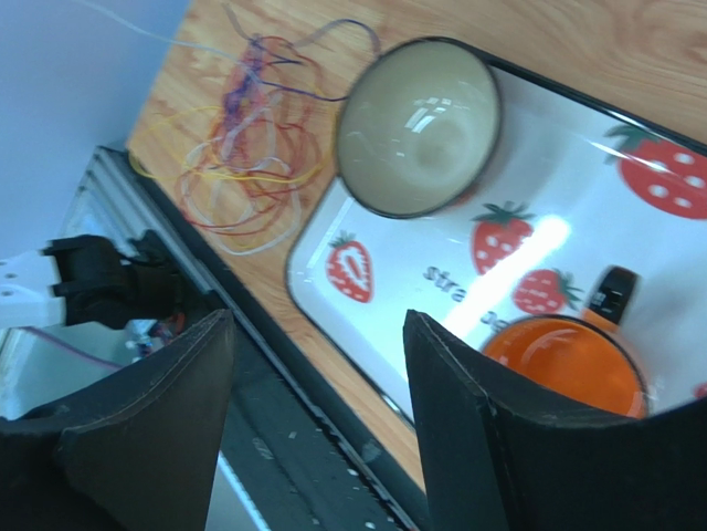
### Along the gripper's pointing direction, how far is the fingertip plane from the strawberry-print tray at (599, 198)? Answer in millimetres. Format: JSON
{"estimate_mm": 154}

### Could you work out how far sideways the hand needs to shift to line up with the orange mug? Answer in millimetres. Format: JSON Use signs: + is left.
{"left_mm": -165}

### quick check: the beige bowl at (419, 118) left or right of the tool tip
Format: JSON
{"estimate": "right"}

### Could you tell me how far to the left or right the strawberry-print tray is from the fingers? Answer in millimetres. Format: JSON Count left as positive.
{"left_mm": -188}

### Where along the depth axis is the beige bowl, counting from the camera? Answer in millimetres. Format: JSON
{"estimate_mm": 382}

